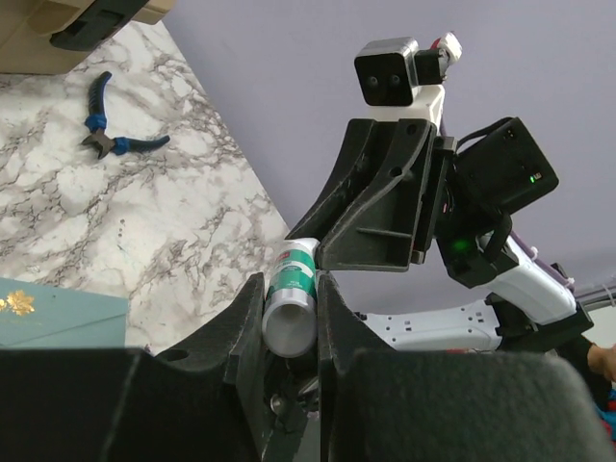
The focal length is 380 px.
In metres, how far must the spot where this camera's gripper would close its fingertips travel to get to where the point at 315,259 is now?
0.06

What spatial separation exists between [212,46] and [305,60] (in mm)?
194

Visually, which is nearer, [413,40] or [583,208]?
[413,40]

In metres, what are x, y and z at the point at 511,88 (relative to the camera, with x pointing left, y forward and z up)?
(-0.346, 0.644, 0.255)

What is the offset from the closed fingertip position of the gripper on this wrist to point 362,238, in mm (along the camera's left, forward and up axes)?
(-37, 78, 17)

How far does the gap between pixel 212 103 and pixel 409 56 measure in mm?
590

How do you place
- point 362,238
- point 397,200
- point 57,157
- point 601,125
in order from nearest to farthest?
point 362,238 < point 397,200 < point 57,157 < point 601,125

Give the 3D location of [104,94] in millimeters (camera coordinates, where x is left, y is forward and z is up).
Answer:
(285, 515, 194)

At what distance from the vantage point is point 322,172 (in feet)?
2.63

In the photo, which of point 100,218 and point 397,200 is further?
point 100,218

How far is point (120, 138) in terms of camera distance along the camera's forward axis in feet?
1.58

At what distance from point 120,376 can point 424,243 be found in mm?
246

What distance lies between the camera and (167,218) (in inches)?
20.80

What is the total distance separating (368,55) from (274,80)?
1.732 feet

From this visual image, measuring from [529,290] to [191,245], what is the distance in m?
0.45

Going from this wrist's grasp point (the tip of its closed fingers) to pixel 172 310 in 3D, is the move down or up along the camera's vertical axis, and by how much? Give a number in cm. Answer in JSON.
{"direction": "down", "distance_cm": 7.5}

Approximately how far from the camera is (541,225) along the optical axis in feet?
2.40

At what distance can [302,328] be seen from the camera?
0.297 ft

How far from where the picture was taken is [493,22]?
0.61 m

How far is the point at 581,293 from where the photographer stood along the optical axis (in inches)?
29.41

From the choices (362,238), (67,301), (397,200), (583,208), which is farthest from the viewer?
(583,208)

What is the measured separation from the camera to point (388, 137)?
265 millimetres

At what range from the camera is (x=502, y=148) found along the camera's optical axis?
0.29 m

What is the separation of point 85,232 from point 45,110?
15.2 cm

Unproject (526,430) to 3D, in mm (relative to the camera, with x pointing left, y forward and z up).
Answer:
(-17, 29, -15)

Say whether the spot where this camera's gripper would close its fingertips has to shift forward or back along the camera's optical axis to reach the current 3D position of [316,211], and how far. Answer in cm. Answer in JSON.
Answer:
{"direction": "forward", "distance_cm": 8.2}

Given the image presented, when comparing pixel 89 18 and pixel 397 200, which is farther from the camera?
pixel 89 18
